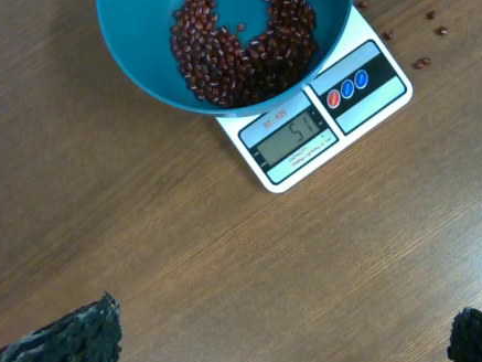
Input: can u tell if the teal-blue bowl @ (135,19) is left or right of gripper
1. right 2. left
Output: 2. left
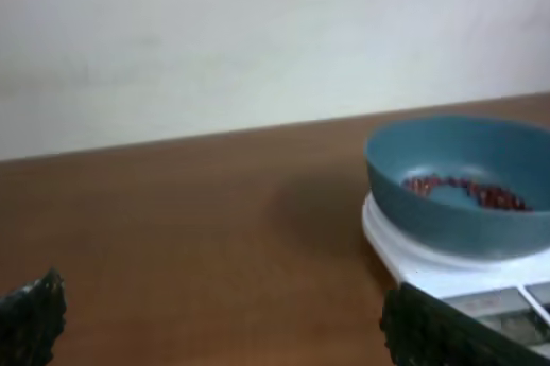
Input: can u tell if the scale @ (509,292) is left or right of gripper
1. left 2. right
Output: 2. right
